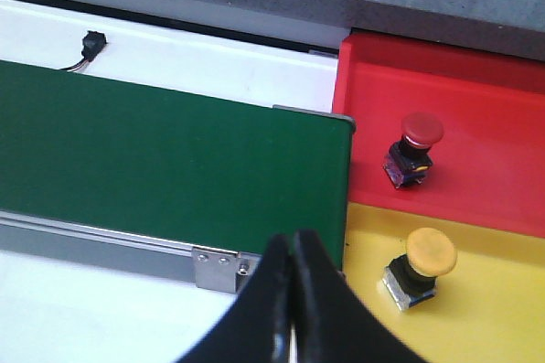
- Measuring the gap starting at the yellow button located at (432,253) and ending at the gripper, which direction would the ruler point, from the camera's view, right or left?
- Left
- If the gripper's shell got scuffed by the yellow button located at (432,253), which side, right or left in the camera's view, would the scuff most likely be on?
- Right
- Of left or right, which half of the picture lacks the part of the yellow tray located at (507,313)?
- Left
